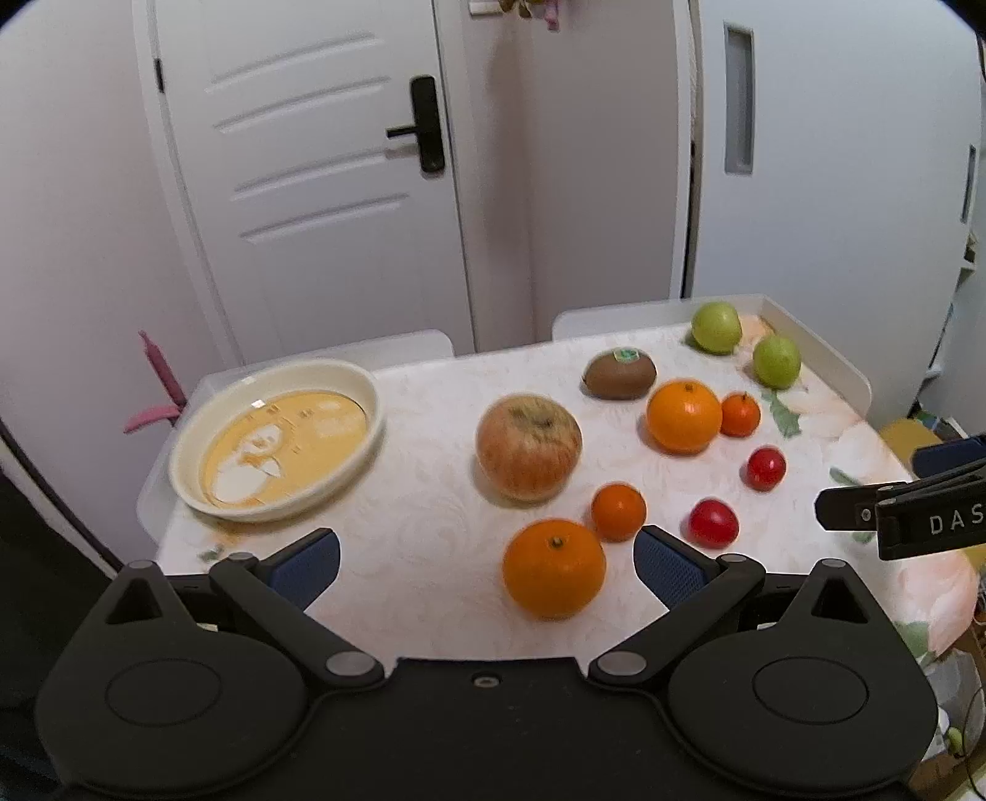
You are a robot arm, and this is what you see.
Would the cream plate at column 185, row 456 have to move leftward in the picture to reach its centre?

No.

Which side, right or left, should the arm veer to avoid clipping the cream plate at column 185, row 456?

Right.

